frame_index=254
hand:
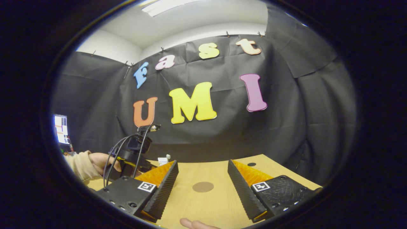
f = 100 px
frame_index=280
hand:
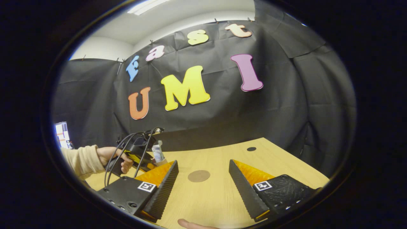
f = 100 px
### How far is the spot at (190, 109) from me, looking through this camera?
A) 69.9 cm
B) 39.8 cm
A) 69.9 cm

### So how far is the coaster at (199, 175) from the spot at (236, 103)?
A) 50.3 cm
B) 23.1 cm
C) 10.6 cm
A) 50.3 cm

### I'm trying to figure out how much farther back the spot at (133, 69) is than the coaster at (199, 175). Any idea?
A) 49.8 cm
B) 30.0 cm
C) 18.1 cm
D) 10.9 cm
A) 49.8 cm

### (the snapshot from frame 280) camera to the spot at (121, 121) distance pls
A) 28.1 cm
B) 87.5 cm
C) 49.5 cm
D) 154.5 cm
B) 87.5 cm

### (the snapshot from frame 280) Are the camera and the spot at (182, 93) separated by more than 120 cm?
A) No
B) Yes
A) No

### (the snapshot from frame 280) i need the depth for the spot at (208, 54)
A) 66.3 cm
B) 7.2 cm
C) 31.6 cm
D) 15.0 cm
A) 66.3 cm

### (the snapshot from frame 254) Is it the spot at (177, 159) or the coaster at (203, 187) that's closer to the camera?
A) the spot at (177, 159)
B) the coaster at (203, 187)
B) the coaster at (203, 187)

